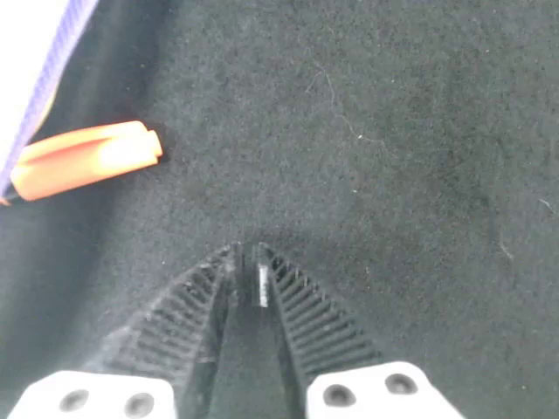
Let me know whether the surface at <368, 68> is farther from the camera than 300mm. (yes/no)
no
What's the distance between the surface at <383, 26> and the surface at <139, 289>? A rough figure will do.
~135mm
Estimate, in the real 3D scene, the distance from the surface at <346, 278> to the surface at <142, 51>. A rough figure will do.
~113mm
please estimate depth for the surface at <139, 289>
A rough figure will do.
~142mm
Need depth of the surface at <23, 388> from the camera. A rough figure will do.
~136mm
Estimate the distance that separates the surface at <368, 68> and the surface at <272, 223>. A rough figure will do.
~72mm
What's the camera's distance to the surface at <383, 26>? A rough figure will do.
~154mm
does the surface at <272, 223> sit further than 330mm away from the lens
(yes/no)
no
